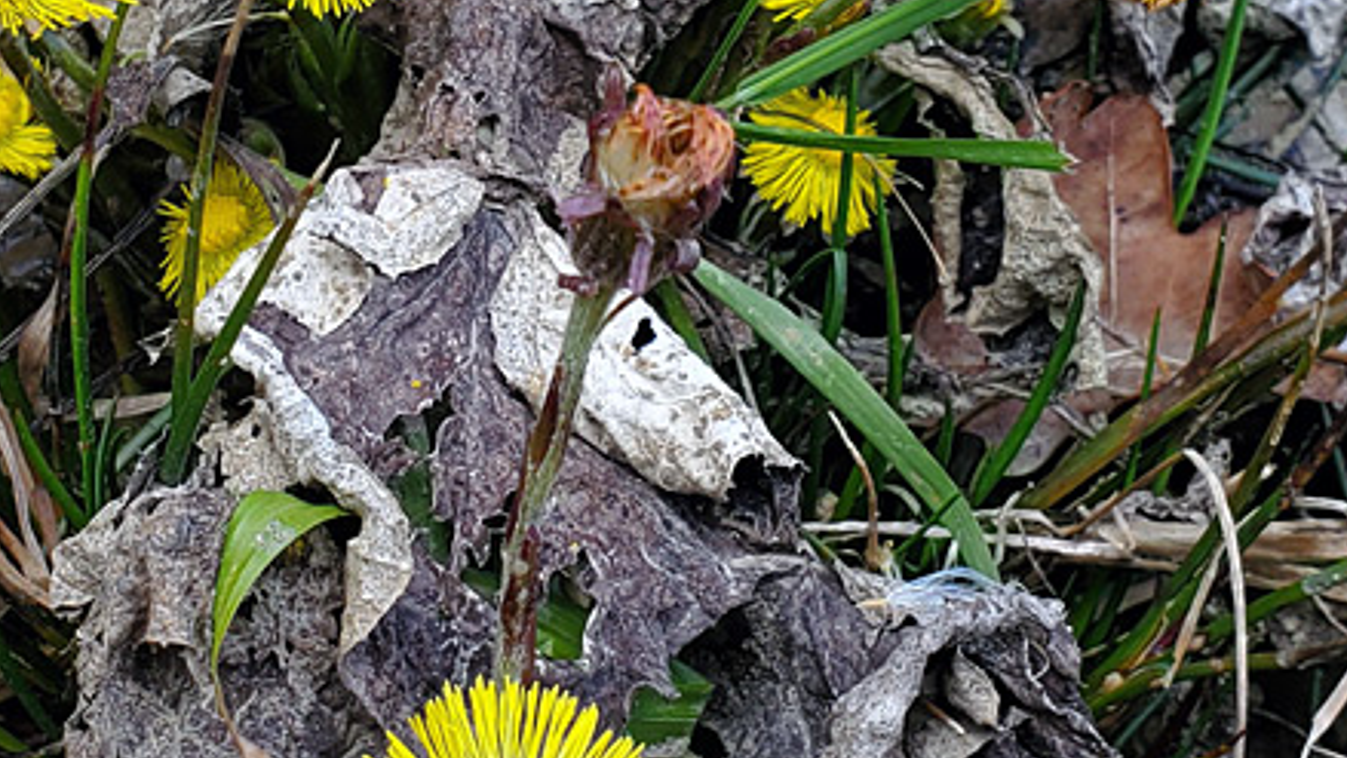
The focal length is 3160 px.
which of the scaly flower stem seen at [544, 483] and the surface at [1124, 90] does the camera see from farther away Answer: the surface at [1124, 90]
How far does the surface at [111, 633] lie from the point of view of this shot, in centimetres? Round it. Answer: 25 centimetres
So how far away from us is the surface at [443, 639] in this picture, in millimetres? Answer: 251 millimetres
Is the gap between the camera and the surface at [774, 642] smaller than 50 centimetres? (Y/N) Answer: Y
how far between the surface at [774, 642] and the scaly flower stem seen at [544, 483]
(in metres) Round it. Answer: 0.04 metres
